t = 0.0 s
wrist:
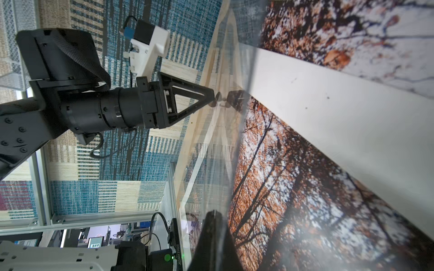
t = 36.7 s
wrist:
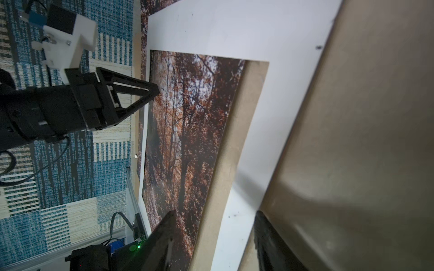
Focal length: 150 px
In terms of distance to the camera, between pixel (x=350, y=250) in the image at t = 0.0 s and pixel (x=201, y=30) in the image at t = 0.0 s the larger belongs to pixel (x=201, y=30) in the image at t = 0.0 s.
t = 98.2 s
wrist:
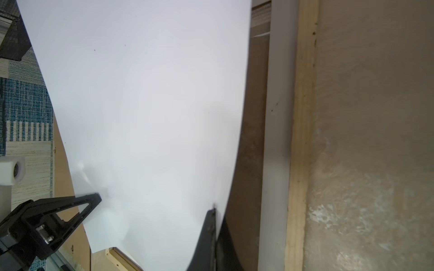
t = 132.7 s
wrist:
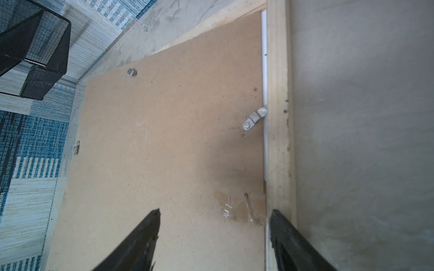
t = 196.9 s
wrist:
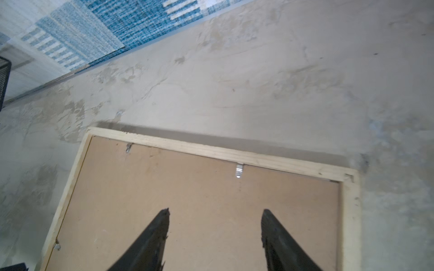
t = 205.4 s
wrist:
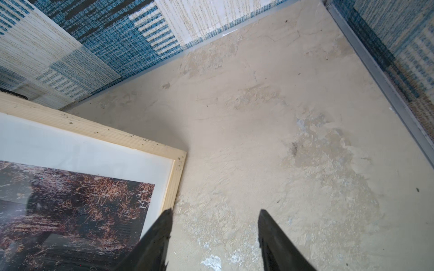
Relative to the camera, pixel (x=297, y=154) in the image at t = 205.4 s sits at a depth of 244 mm.
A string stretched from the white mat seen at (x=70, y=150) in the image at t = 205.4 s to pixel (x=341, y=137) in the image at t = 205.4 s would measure 387 mm.
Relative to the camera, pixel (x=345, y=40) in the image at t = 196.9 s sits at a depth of 210 mm.
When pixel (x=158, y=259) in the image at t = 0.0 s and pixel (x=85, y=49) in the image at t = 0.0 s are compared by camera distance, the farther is pixel (x=158, y=259) in the image at t = 0.0 s.
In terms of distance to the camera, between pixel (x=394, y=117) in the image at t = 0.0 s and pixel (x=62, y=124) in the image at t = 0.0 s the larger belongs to pixel (x=62, y=124) in the image at t = 0.0 s.
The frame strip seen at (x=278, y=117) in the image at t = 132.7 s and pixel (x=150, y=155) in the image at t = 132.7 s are 163 mm apart.
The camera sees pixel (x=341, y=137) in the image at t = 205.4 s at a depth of 232 mm.
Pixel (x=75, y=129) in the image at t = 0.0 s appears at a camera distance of 216 mm.
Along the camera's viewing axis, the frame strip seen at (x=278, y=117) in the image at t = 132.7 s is 120 mm out.
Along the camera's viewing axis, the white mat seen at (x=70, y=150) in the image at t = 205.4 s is 204 mm out.
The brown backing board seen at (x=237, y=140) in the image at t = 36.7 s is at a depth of 119 mm.
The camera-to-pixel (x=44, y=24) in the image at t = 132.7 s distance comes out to 353 mm.
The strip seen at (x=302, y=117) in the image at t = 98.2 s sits 146 mm from the camera.
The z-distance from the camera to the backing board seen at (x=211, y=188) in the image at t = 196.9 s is 216 mm.
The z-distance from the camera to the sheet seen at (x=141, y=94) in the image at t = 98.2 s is 122 mm.
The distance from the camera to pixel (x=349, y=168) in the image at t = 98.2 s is 128 mm.
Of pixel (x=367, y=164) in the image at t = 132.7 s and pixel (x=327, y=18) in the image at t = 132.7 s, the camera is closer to pixel (x=367, y=164) in the image at t = 132.7 s.
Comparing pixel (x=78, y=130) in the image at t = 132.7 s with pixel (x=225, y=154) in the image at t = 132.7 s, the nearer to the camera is pixel (x=225, y=154) in the image at t = 132.7 s.
